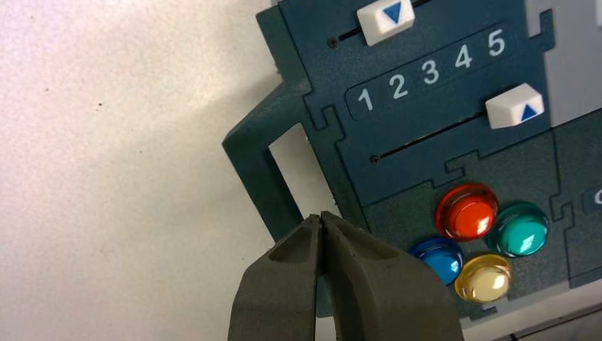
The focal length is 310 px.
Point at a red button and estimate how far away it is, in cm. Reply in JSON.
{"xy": [467, 209], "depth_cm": 15.0}
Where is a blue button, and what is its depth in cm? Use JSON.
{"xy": [437, 251], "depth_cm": 16.1}
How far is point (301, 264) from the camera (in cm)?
8.7
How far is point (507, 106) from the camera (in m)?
0.13
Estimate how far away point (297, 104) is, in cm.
13.3
